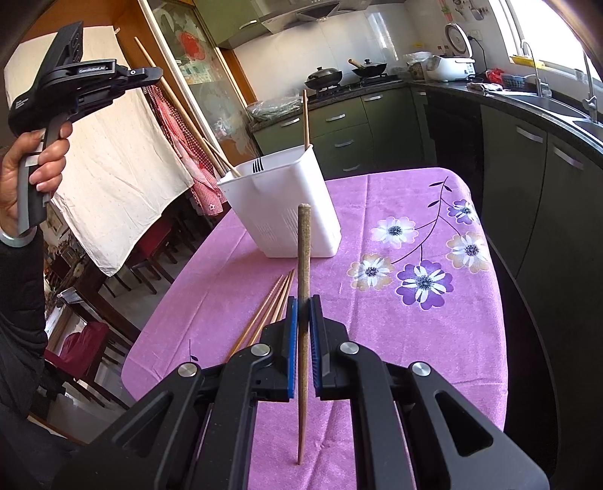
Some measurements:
Question: Measure the straight-line distance from the spot at pixel (x=446, y=104) to the pink floral tablecloth at pixel (x=415, y=339). (in centimeters) Number only. If it isn't there, say "none".
Answer: 124.7

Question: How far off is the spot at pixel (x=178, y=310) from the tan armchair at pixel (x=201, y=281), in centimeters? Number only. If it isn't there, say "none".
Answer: none

Question: Point to the white utensil holder. If it isn't there, say "none".
Answer: (x=286, y=211)

